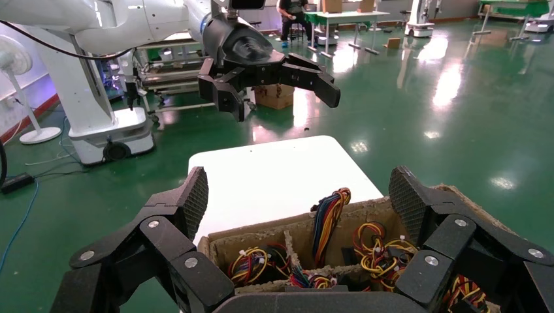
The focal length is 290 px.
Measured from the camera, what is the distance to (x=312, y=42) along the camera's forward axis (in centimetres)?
588.7

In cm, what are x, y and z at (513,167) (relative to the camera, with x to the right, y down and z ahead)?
(175.3, 6.0, 211.3)

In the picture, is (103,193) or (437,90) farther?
(437,90)

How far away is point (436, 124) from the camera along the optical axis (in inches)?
108.69

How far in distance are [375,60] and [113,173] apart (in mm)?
4306

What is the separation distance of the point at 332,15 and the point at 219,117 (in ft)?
10.39

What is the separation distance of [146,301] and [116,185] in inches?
42.73

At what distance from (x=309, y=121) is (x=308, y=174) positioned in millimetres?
2015

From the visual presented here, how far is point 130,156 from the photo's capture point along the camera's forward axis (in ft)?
8.02

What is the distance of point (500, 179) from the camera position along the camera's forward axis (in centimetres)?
201.1

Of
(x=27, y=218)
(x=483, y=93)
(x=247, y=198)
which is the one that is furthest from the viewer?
(x=483, y=93)

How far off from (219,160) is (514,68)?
5084mm

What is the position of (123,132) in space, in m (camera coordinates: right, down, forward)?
(-1.245, -0.219, 2.273)

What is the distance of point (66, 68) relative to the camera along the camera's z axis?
1924 mm

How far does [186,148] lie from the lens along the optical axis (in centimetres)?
253.3

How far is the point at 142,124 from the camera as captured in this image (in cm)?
229.5

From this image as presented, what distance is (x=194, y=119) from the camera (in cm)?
305.5

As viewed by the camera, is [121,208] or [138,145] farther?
[138,145]

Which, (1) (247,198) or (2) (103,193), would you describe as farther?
(2) (103,193)

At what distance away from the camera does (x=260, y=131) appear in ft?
9.06

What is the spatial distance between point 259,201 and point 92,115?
1.91 metres

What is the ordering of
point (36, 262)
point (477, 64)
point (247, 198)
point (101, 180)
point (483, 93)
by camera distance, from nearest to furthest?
point (247, 198) < point (36, 262) < point (101, 180) < point (483, 93) < point (477, 64)

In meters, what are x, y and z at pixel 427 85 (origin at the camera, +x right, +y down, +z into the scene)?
(1.953, -0.986, 3.726)
